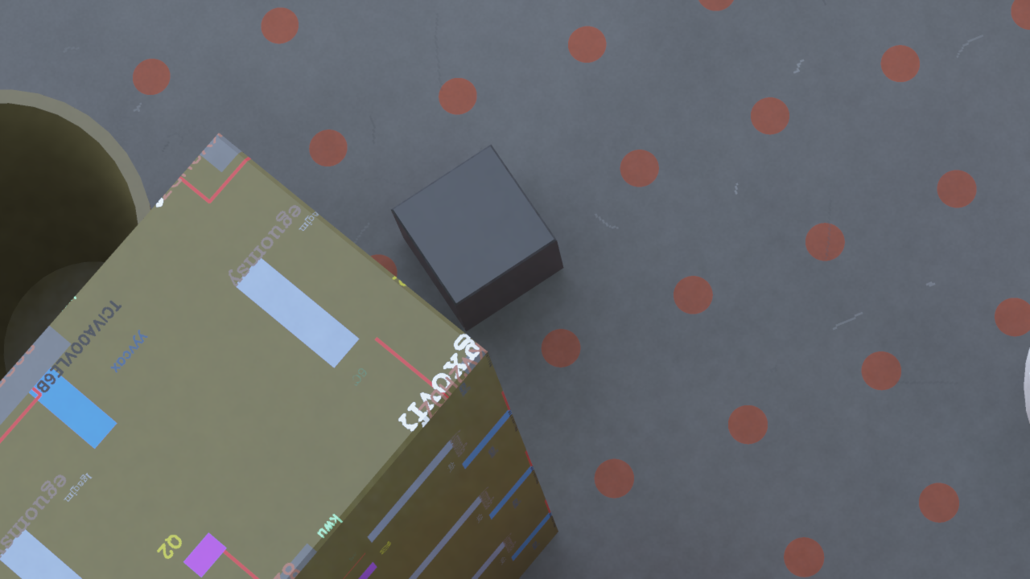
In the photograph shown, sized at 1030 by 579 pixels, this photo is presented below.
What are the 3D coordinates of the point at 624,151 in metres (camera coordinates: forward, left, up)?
(0.723, -0.026, 0.033)

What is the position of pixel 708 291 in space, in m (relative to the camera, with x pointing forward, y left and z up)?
(0.714, -0.046, 0.000)

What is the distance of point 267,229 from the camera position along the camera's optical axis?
513mm

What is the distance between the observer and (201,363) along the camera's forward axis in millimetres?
509

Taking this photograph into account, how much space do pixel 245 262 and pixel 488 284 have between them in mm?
182

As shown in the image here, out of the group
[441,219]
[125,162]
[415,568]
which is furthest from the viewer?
[441,219]

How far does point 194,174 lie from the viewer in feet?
1.695

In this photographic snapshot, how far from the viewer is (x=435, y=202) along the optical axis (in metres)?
0.695

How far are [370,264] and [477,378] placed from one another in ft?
0.088

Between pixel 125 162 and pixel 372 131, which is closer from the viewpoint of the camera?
pixel 125 162

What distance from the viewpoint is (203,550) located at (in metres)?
0.501

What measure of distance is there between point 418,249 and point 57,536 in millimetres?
203

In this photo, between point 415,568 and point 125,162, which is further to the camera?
point 125,162

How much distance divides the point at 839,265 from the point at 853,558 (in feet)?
0.230

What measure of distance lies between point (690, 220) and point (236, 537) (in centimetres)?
24.1

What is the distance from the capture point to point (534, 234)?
69.1 centimetres

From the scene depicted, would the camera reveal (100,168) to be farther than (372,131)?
No

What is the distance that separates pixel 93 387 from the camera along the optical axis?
0.509 m

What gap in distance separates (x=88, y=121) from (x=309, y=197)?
0.353 ft

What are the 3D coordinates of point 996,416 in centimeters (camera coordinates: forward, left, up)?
(70.2, -11.3, -3.0)

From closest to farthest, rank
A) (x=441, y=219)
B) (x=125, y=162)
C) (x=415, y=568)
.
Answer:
1. (x=415, y=568)
2. (x=125, y=162)
3. (x=441, y=219)

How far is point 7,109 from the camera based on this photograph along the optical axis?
63.3cm

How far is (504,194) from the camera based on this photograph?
0.694 meters
